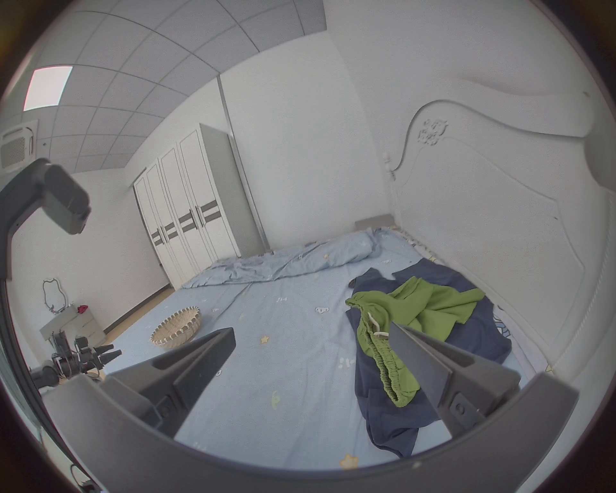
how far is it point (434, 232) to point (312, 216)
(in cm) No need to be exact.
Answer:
139 centimeters
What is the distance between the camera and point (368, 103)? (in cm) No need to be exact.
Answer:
111 centimeters
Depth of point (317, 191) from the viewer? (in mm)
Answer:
1822 millimeters
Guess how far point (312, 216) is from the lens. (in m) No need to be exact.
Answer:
1.92 meters
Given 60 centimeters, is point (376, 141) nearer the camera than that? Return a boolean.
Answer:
false
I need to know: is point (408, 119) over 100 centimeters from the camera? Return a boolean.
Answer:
false
